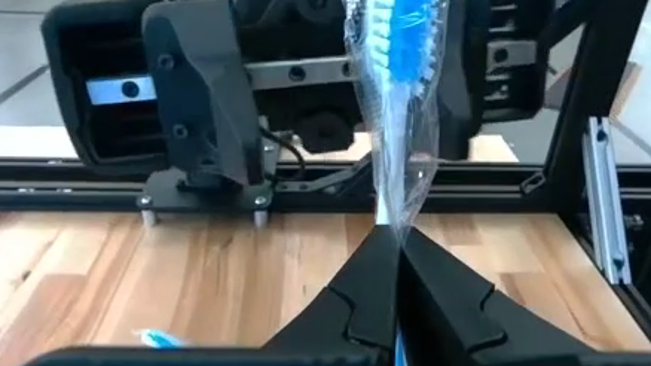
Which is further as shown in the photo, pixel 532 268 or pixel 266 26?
pixel 532 268

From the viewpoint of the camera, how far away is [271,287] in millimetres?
398

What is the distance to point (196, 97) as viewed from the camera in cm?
16.7

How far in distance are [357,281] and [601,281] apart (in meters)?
0.41

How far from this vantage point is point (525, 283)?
1.334 feet

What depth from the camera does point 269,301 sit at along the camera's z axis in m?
0.39

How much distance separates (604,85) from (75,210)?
515 millimetres

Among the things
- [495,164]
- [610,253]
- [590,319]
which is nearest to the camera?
[590,319]

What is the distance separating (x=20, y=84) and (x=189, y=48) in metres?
3.34

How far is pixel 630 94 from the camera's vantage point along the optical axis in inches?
109.80

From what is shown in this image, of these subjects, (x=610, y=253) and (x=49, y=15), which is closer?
(x=49, y=15)

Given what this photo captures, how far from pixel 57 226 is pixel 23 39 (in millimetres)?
3976

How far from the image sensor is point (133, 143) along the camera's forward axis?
0.19m

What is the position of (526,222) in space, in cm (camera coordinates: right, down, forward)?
(20.5, 4.0, 47.9)

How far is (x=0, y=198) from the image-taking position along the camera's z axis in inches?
18.96

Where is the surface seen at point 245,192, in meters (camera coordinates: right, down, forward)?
(-0.077, 0.009, 0.478)

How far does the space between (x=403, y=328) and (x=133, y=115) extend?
141mm

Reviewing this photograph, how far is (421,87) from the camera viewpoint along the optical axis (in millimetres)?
95

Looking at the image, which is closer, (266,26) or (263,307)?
(266,26)

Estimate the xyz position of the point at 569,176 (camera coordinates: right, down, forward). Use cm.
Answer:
(24.3, -0.7, 46.5)

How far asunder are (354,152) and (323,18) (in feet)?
1.24

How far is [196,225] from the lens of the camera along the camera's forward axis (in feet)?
1.54

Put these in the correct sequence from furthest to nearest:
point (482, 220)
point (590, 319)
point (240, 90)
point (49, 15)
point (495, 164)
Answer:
point (495, 164) > point (482, 220) > point (590, 319) > point (49, 15) > point (240, 90)
